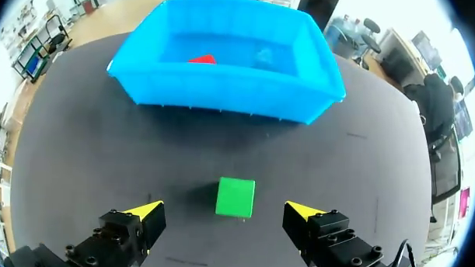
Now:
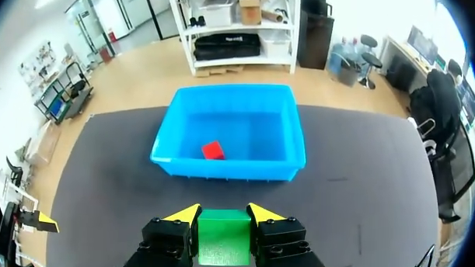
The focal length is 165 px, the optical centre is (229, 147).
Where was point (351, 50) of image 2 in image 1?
[352, 28]
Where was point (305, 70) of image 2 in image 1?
hidden
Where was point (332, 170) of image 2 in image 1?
[351, 122]
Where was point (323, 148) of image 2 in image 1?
hidden
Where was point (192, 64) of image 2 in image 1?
hidden
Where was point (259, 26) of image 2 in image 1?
out of view
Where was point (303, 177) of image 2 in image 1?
[321, 125]
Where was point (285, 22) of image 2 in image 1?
out of view
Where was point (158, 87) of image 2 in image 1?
hidden
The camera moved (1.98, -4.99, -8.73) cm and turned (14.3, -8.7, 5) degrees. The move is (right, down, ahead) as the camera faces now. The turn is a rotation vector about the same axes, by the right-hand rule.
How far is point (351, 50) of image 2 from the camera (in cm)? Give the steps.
In image 1: (352, 28)
Lens distortion: too large to triangulate
Estimated depth ≈ 126.0 cm
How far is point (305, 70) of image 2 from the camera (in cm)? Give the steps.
In image 1: hidden, so can't triangulate
Estimated depth ≈ 158.7 cm
